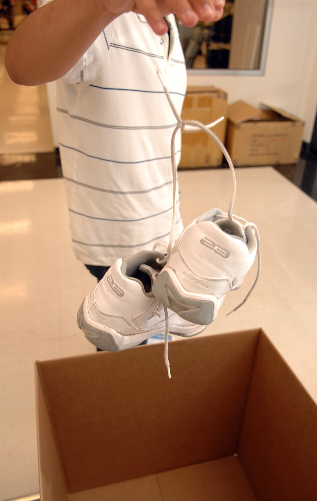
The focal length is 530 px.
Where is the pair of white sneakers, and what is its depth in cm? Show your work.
Location: (172, 275)
Endpoints: (102, 348), (234, 177)
Apparent size = √((234 − 102)² + (348 − 177)²) = 216 px
Physical size ≈ 32.7 cm
Depth = focal length × physical size / apparent size = 530 × 32.7 / 216 = 80.2 cm
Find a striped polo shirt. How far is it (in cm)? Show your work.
Location: (121, 140)
Endpoints: (109, 265), (131, 12)
Apparent size = √((131 − 109)² + (265 − 12)²) = 254 px
Physical size ≈ 55.7 cm
Depth = focal length × physical size / apparent size = 530 × 55.7 / 254 = 116.2 cm
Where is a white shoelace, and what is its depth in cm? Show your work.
Location: (195, 128)
Endpoints: (158, 70), (168, 376)
Apparent size = √((168 − 158)² + (376 − 70)²) = 306 px
Physical size ≈ 42.3 cm
Depth = focal length × physical size / apparent size = 530 × 42.3 / 306 = 73.3 cm
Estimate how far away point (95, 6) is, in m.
0.754
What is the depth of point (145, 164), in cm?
118.6
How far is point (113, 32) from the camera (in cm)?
105.1
